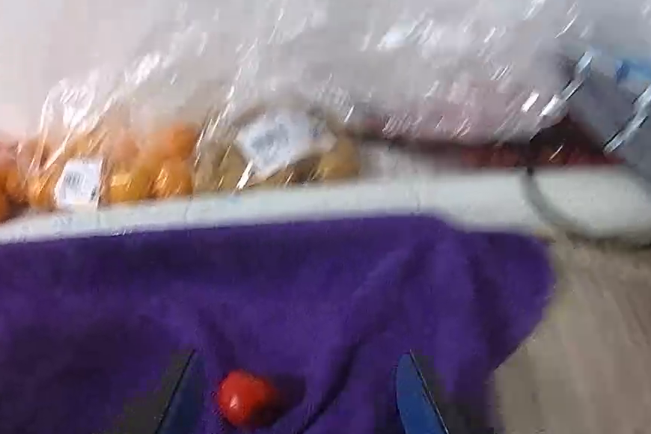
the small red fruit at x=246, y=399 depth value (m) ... 0.168
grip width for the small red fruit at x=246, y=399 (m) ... 0.025
